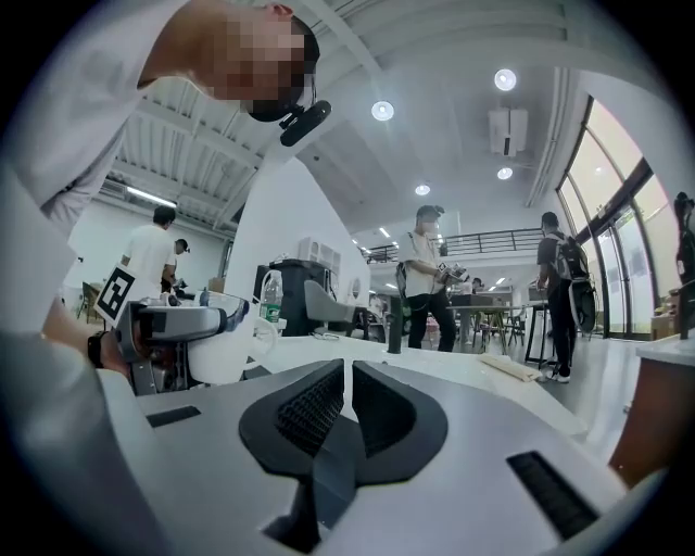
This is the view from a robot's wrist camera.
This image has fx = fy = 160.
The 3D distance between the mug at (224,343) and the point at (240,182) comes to 3.04 meters.
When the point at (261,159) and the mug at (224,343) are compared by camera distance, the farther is the point at (261,159).
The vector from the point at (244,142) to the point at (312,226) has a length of 1.83 meters.
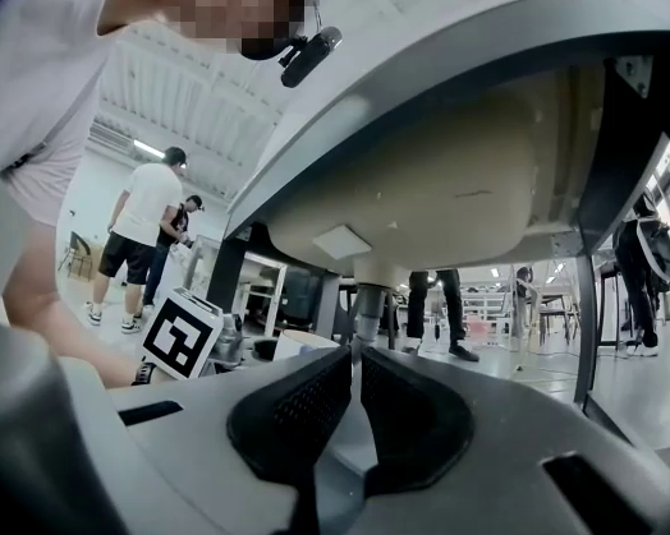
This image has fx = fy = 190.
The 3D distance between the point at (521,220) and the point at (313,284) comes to 1.29 meters.
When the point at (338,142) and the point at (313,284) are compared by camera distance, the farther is the point at (313,284).
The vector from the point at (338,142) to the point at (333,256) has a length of 0.20 meters.
